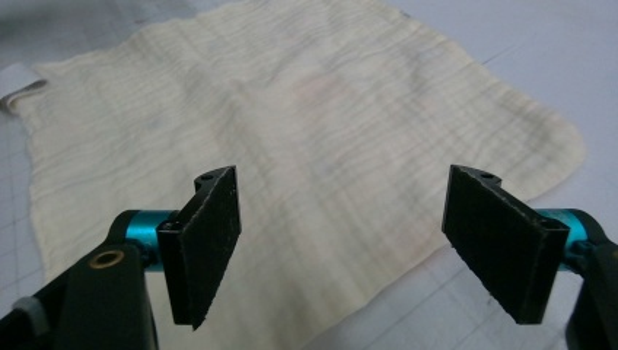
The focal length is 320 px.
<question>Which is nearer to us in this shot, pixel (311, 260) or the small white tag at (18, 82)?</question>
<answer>Pixel (311, 260)</answer>
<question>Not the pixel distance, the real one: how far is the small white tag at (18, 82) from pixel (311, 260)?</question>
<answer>28.4 centimeters</answer>
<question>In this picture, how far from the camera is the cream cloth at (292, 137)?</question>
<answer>19.5 centimeters</answer>
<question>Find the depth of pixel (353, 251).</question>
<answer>14.9 centimeters</answer>
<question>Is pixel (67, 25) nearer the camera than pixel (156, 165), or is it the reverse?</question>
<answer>Pixel (156, 165)</answer>
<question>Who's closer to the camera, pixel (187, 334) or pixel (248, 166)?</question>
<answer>Pixel (187, 334)</answer>
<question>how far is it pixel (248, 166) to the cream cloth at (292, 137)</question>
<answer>3.3 centimeters</answer>
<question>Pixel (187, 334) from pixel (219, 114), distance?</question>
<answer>13.5 centimeters</answer>
